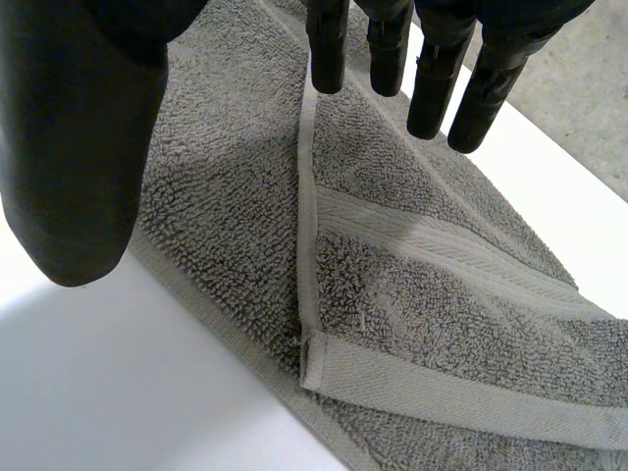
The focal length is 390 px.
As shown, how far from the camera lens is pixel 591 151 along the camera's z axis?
0.591m

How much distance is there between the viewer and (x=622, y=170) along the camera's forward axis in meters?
0.580

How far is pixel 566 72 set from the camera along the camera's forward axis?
56.8 centimetres

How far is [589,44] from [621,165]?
0.605 feet

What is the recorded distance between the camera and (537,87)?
595 millimetres

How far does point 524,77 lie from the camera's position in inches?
23.51

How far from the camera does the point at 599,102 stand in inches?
22.14

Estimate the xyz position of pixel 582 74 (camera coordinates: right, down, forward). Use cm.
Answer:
(39.7, -23.1, 55.9)

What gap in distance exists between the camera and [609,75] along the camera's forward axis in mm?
544

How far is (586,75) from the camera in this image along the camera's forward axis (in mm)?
558

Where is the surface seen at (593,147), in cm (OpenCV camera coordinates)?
(43.4, -13.0, 58.8)
